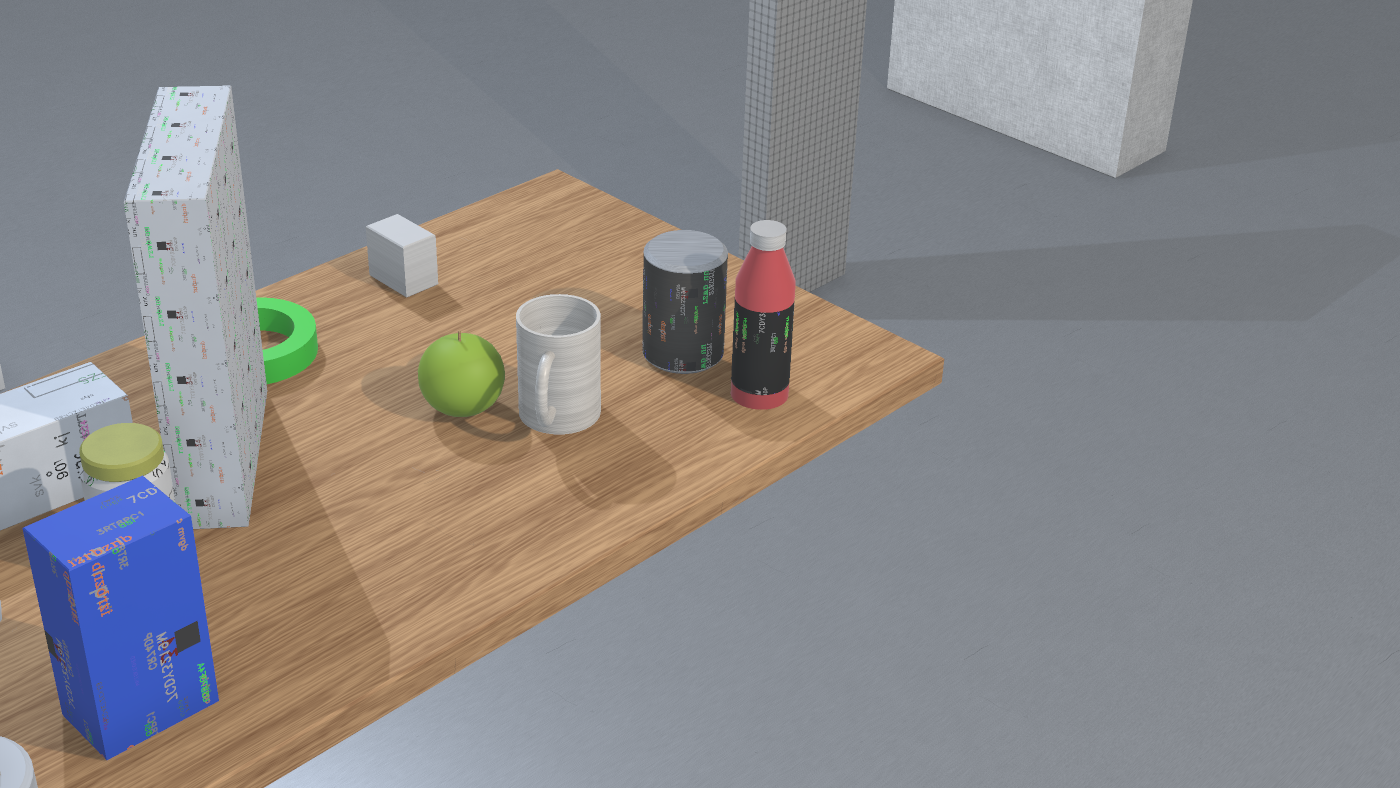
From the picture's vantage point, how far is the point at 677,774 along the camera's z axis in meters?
2.105

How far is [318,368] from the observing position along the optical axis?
1.653 m

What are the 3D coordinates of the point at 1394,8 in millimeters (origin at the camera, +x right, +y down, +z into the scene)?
(1558, -865, 4175)

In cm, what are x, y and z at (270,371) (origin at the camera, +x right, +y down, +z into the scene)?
(-37.5, -2.0, 162.4)

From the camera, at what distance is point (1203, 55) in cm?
391.5

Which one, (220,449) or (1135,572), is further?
(1135,572)

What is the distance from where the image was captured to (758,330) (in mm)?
1573

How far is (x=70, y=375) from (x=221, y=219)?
22.0 centimetres

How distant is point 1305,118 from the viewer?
3660 mm

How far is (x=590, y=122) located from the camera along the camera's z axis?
139.90 inches

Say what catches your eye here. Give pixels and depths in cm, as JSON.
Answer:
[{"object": "box", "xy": [199, 301], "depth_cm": 134.4}, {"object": "block", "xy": [402, 255], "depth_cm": 173.6}]

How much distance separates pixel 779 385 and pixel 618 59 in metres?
2.316

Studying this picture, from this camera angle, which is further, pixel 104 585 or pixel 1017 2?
pixel 1017 2

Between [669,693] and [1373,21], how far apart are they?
2.696 metres

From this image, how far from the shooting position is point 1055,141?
3.472 m

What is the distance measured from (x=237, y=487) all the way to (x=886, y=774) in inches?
37.63

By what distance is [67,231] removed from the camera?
313.4cm

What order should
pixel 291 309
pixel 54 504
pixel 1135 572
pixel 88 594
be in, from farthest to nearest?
pixel 1135 572 → pixel 291 309 → pixel 54 504 → pixel 88 594
